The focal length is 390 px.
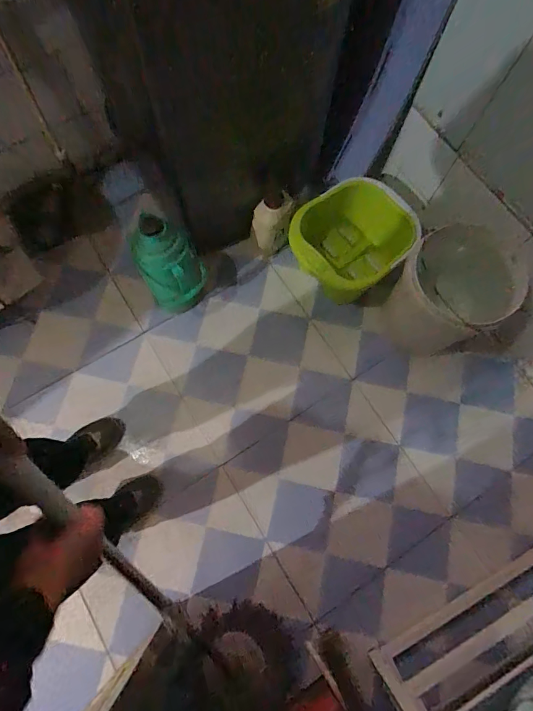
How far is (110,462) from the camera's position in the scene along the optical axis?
1150 mm

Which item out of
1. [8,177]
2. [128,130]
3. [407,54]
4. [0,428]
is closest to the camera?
[0,428]

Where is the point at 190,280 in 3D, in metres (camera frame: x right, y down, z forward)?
(-0.226, -0.222, 1.142)

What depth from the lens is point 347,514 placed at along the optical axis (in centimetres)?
115.4

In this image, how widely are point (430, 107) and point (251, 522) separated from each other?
1.29m

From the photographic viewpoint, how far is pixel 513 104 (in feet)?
3.23

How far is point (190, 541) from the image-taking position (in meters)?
1.12

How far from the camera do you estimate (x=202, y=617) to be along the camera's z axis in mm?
1051

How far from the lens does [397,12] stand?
930mm

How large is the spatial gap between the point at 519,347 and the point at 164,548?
123.8 cm

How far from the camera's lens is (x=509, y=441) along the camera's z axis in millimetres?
1181

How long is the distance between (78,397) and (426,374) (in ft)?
3.69

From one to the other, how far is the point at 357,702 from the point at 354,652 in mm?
182

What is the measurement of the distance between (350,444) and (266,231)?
0.75 meters

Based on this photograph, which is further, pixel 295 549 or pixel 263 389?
pixel 263 389

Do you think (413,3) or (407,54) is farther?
(407,54)

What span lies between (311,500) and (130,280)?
94.3 centimetres

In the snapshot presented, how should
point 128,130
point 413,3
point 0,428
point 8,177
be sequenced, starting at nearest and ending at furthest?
point 0,428 → point 413,3 → point 128,130 → point 8,177

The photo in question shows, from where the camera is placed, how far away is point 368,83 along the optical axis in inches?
43.66

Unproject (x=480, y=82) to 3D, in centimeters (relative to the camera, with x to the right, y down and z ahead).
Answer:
(53.2, -68.0, 96.3)

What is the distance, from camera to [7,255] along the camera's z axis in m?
1.30

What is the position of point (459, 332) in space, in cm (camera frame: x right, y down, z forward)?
(60.1, -7.0, 120.6)

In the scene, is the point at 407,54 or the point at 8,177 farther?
the point at 8,177
